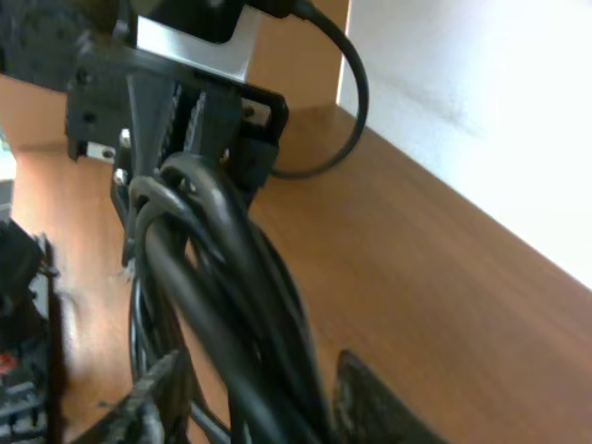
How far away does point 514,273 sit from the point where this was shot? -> around 655 millimetres
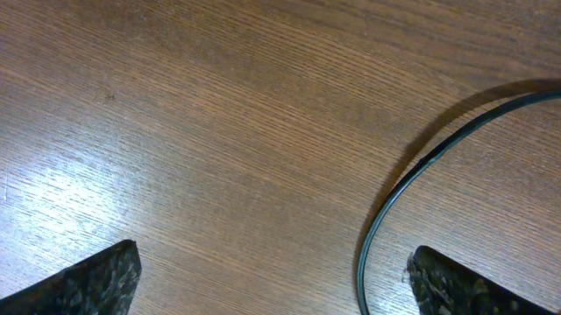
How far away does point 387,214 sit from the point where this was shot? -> around 189 millimetres
